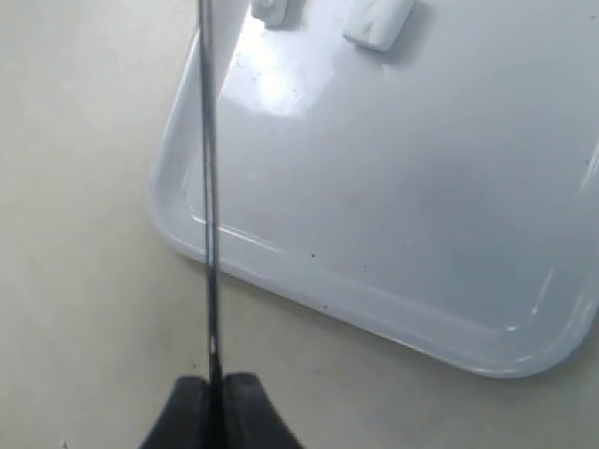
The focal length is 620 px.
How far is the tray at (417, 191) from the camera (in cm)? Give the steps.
Real size: about 14.2 cm
Edge pixels: (414, 8), (414, 348)
Apparent size = 348 - 8 = 340 px
Depth = focal length * real size / apparent size = 620 * 14.2 / 340 = 25.9 cm
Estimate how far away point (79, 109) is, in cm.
34.7
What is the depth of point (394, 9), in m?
0.254
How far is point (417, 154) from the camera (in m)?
0.259
